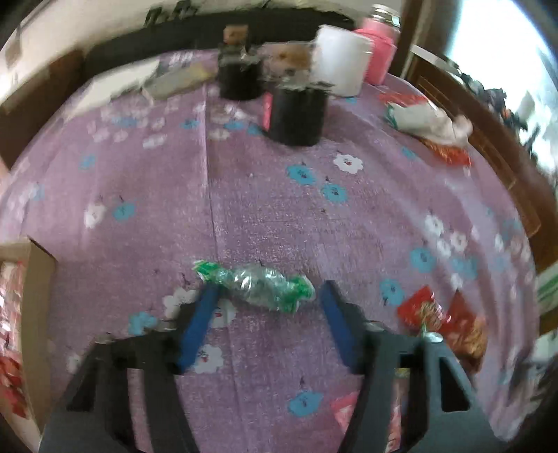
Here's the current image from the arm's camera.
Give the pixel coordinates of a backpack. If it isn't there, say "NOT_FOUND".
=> NOT_FOUND
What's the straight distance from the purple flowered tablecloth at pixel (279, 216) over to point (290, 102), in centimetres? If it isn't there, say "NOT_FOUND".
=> 9.8 cm
